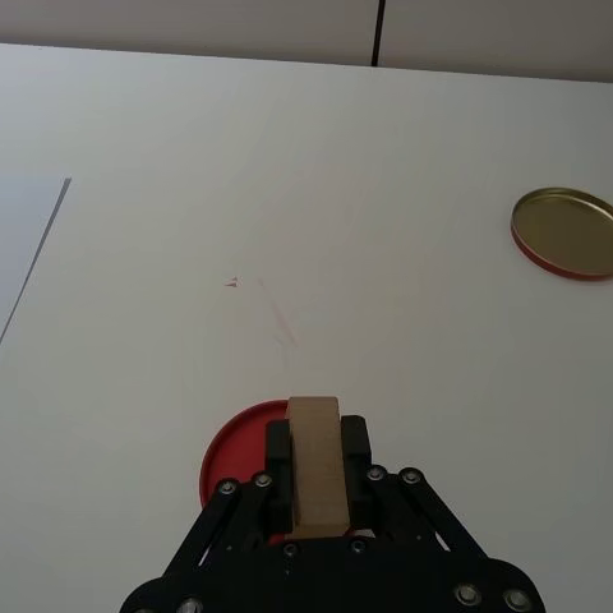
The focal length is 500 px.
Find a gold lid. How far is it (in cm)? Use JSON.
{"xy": [572, 230], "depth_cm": 28.3}
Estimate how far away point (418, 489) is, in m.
0.15
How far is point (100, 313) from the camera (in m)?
0.26
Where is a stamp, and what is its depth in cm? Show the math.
Pixel: (316, 476)
Edges: (294, 467), (344, 467)
Apparent size = 344 − 294 = 50 px
Actual size ≈ 1.6 cm
Depth = focal length × actual size / apparent size = 500 × 1.6 / 50 = 16.0 cm
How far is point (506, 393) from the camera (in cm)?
24.6
